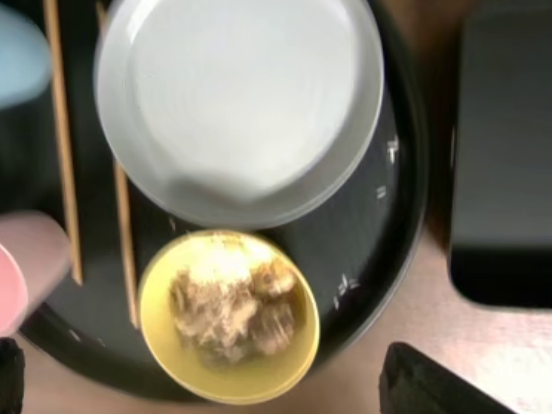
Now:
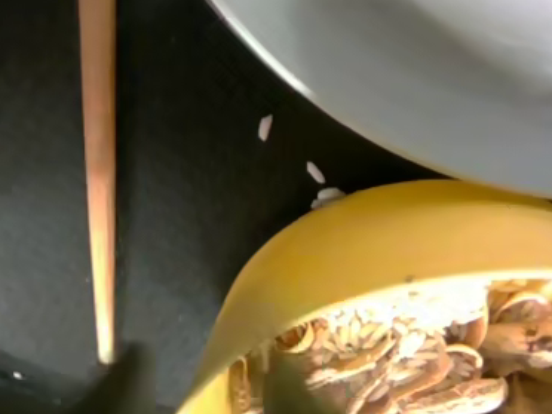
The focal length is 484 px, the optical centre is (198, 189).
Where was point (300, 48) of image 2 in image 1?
[169, 197]
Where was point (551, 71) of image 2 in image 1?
[244, 195]
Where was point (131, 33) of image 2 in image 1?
[132, 199]
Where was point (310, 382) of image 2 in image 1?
[193, 303]
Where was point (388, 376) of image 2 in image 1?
[219, 300]
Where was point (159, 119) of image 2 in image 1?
[142, 223]
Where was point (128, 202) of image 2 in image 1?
[136, 252]
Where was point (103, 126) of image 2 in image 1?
[126, 226]
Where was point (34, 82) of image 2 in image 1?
[107, 215]
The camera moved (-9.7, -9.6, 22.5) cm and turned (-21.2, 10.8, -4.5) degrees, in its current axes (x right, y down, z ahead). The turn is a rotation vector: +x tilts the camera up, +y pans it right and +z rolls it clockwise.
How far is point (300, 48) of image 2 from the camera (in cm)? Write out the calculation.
In image 1: (169, 197)
Lens distortion: small
Corrected for the turn = (169, 197) rotated by (21.2, -10.8, 4.5) degrees = (76, 1)
Disparity in x = 76 − 300 = -224 px
Pixels from centre = 76 − 198 = -122 px
Depth = (focal length × move right − pixels from centre × move ahead) / disparity = (484 × (-9.7) − (-122) × 22.5) / (-224) = (-4694.8 − (-2745)) / (-224) = -1949.8 / (-224) = 8.7 cm
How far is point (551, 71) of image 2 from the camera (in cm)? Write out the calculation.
In image 1: (244, 195)
Lens distortion: small
Corrected for the turn = (244, 195) rotated by (21.2, -10.8, 4.5) degrees = (158, 8)
Disparity in x = 158 − 551 = -393 px
Pixels from centre = 158 − 198 = -40 px
Depth = (focal length × move right − pixels from centre × move ahead) / disparity = (484 × (-9.7) − (-40) × 22.5) / (-393) = (-4694.8 − (-900)) / (-393) = -3794.8 / (-393) = 9.7 cm
